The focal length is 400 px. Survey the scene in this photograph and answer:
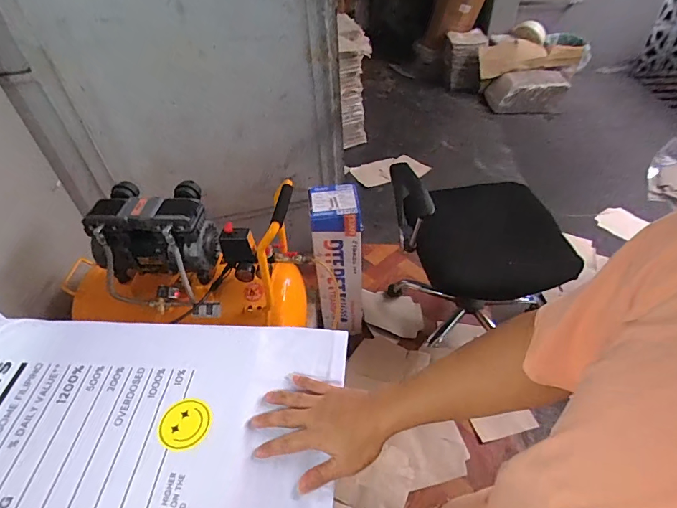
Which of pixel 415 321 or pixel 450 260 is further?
pixel 415 321

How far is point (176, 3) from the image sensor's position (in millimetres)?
1064

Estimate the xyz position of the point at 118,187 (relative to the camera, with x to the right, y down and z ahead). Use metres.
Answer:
(-0.572, -0.173, 1.043)

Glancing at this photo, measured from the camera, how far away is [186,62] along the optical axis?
1.19 metres

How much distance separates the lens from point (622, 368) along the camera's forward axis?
0.720 ft

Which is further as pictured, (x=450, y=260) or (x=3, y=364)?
(x=450, y=260)

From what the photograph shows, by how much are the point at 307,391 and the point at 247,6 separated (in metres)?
1.05

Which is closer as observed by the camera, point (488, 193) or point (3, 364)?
point (3, 364)

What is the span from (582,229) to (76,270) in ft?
7.55

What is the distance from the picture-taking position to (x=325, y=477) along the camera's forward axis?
0.46 metres

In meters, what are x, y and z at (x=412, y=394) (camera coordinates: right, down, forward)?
(0.084, 0.159, 0.452)

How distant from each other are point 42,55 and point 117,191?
409mm

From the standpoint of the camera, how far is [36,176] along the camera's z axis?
46.05 inches

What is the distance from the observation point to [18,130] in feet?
3.65

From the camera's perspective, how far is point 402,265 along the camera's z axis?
196.8 centimetres

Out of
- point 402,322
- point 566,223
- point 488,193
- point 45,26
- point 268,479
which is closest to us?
point 268,479

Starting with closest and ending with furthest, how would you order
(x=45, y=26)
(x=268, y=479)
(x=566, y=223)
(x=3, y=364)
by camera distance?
1. (x=268, y=479)
2. (x=3, y=364)
3. (x=45, y=26)
4. (x=566, y=223)

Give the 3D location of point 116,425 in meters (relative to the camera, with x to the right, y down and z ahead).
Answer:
(-0.287, 0.221, 0.519)

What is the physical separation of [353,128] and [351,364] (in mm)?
1810

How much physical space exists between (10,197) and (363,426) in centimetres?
116.4

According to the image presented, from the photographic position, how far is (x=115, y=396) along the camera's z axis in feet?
1.80

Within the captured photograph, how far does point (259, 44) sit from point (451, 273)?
0.90m

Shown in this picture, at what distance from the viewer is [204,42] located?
3.768ft
